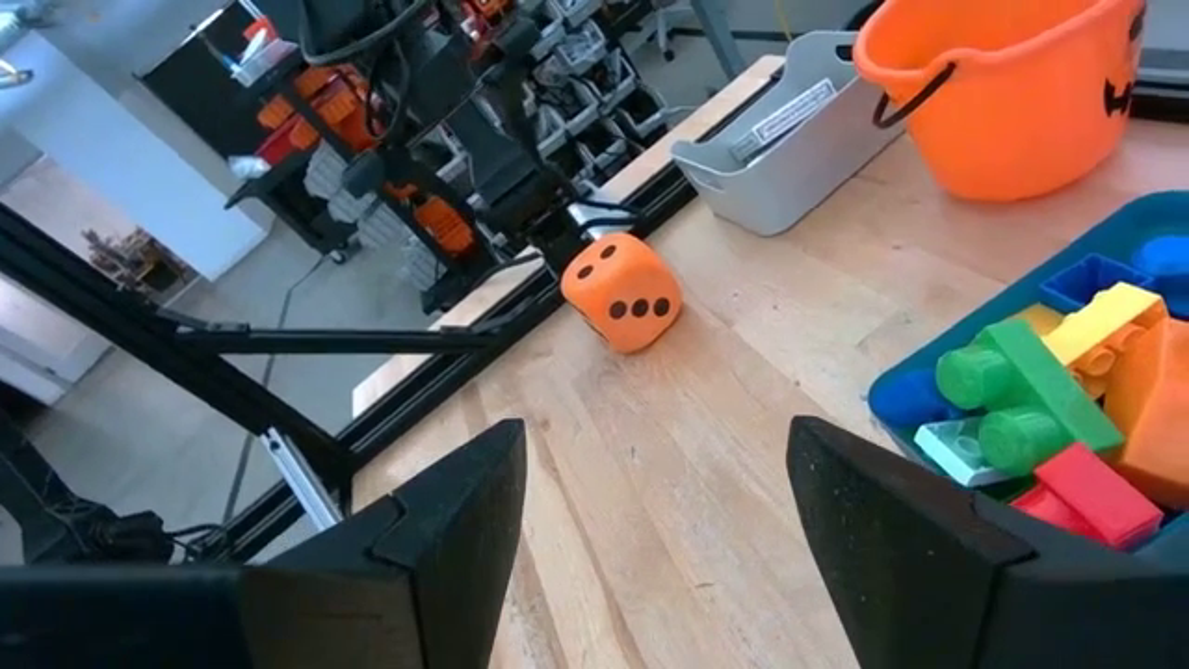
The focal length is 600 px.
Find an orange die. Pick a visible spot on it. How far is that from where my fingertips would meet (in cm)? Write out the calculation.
Where the fingertips would meet: at (655, 441), depth ≈ 10.9 cm
Orange die: at (621, 288), depth ≈ 51.2 cm
Forward = object depth − fingertip depth = 51.2 − 10.9 = 40.3 cm
Right of the fingertips ≈ 1.0 cm
Down from the fingertips ≈ -6.1 cm
Total distance = √(forward² + right² + down²) = √(40.3² + 1.0² + (-6.1)²) = 40.8 cm
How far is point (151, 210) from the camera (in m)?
4.586
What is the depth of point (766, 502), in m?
0.380
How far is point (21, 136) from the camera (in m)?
4.148
